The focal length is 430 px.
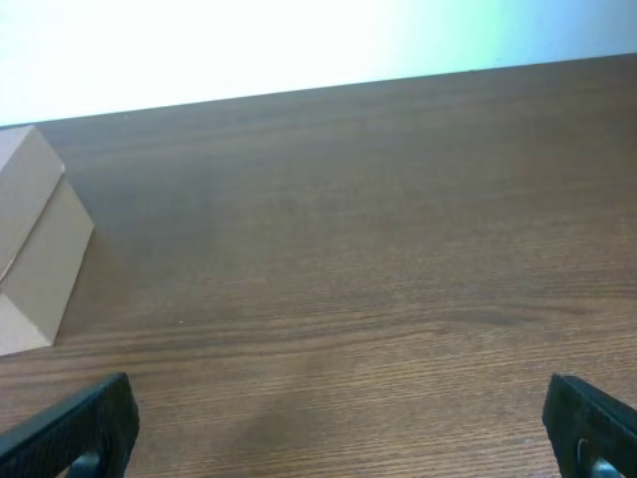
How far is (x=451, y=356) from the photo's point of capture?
26.1 centimetres

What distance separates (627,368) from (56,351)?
363 mm

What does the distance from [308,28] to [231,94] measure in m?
0.137

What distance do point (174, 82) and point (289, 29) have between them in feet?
0.557

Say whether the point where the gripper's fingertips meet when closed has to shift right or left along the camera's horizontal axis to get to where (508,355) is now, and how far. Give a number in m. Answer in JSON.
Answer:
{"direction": "right", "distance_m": 0.111}

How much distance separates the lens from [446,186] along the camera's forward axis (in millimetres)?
394

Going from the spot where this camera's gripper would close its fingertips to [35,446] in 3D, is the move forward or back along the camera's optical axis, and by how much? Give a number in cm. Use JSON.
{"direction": "back", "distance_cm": 2.8}

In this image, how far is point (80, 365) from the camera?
0.289 meters

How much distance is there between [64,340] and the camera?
307 millimetres

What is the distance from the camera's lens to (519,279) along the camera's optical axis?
0.984 feet

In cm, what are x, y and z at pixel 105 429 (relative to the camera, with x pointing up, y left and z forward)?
(-3.7, 4.1, 8.5)

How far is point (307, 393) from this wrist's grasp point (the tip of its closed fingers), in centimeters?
17.0

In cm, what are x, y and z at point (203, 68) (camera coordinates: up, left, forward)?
(22.4, 14.9, 57.2)

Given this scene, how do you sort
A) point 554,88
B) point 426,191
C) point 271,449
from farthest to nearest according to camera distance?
point 554,88
point 426,191
point 271,449

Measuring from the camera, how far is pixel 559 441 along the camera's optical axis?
87mm

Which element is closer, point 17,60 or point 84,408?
point 84,408

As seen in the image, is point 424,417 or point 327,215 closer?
point 424,417

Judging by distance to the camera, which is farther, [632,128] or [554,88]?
[554,88]

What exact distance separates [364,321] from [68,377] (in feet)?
0.635

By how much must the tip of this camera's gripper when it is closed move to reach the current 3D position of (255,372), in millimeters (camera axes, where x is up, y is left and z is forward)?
(-48, 44, 175)

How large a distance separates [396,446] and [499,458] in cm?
5.3

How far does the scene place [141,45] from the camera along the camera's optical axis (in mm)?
550

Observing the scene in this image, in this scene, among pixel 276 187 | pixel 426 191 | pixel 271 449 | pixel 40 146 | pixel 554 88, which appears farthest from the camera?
pixel 554 88

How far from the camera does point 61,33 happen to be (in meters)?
0.537

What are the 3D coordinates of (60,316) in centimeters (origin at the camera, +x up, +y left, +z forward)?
(-5.6, 18.7, 32.3)

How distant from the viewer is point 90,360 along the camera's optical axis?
29.1cm

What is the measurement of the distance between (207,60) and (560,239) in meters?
0.472
